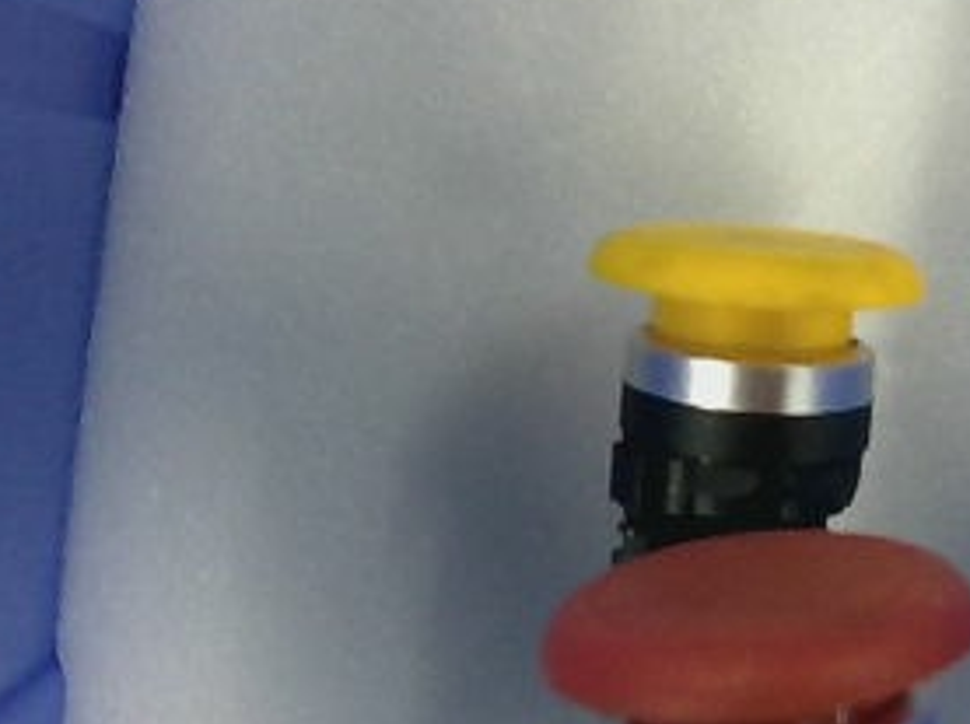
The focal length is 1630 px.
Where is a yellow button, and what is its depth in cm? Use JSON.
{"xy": [740, 288], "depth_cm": 17.5}
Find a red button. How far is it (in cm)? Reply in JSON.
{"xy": [747, 638], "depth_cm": 14.8}
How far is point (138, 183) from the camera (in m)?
0.210
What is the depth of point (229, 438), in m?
0.213
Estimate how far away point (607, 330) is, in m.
0.214
